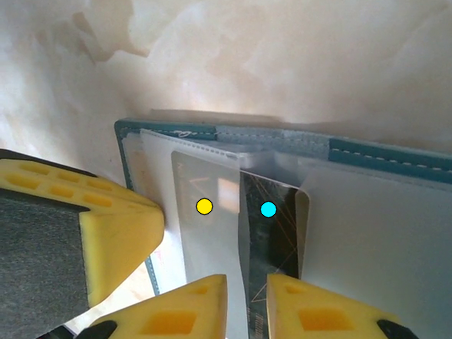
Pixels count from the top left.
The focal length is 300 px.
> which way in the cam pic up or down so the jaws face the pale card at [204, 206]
Pointing the TCP at the pale card at [204, 206] means moving it in the image up.
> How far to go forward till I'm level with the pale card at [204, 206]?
The axial distance from the jaws to the pale card at [204, 206] is 3.0 centimetres.
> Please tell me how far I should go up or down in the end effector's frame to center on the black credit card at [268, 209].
In the gripper's own frame, the black credit card at [268, 209]'s up/down displacement from the approach line is 1.9 centimetres up.
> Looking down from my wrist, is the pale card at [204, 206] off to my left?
Yes.
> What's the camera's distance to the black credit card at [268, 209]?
The black credit card at [268, 209] has a depth from the camera of 9.8 centimetres.
